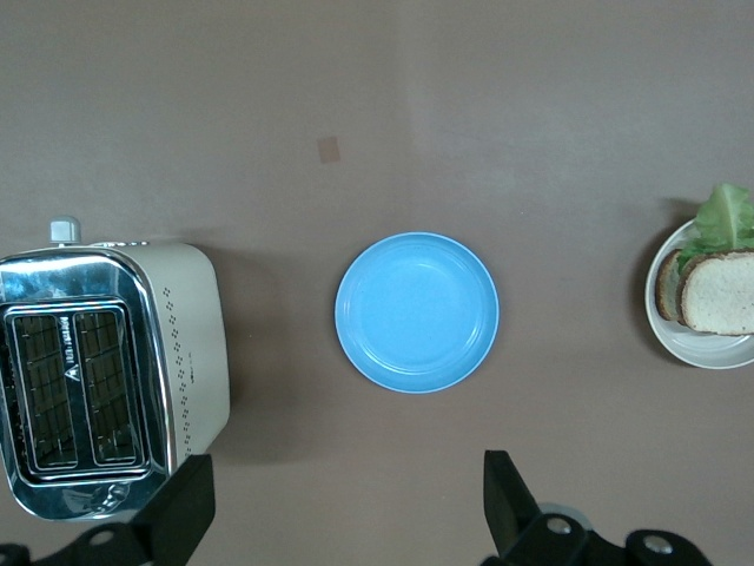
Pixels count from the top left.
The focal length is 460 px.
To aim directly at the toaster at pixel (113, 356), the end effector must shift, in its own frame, down.
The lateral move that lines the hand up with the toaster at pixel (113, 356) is 23.6 centimeters to the left.
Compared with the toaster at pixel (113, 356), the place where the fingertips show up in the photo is lower.
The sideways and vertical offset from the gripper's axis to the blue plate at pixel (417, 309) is 5.5 centimeters to the right and 0.0 centimeters up.
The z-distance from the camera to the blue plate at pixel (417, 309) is 56.8 centimeters.
